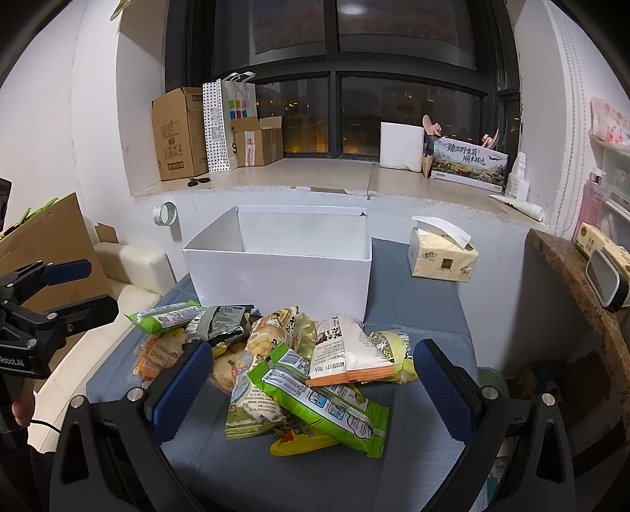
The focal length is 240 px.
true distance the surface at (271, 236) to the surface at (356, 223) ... 18.7 centimeters
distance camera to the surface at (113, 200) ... 79.9 centimeters
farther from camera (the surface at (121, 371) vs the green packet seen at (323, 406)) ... the surface at (121, 371)
